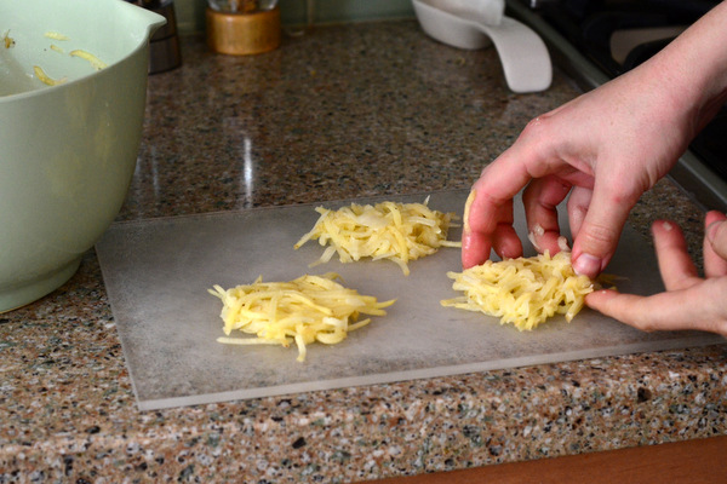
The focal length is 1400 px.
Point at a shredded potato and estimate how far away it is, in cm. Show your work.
Location: (295, 311)
Opposite edges: (222, 313), (391, 304)
Size in pixels = sqrt((391 - 222)^2 + (313 - 304)^2) = 169 px
True size ≈ 9.0 cm
Distance = focal length * true size / size in pixels = 1400 * 9.0 / 169 = 74.6 cm
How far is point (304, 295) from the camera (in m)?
0.76
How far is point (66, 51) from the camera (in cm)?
85.1
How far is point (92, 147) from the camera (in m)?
0.72
